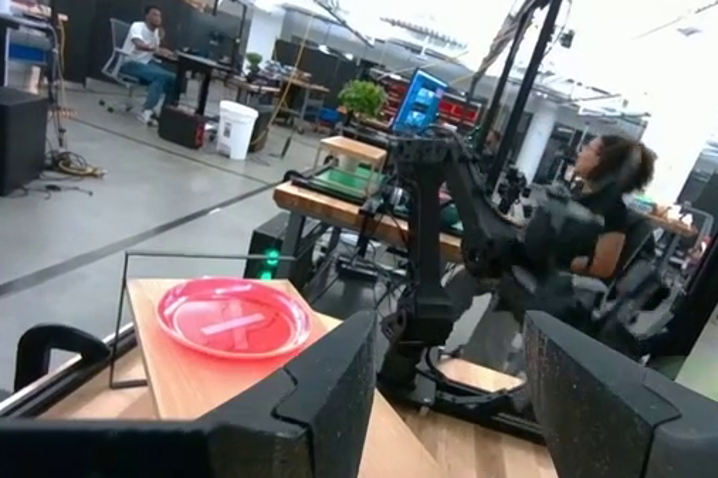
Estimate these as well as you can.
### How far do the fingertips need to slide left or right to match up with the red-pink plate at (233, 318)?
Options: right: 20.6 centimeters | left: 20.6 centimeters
left: 20.6 centimeters

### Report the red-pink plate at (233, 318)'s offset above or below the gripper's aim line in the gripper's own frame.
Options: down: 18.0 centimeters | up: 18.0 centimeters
down: 18.0 centimeters

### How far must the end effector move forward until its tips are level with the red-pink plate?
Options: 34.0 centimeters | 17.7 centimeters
34.0 centimeters

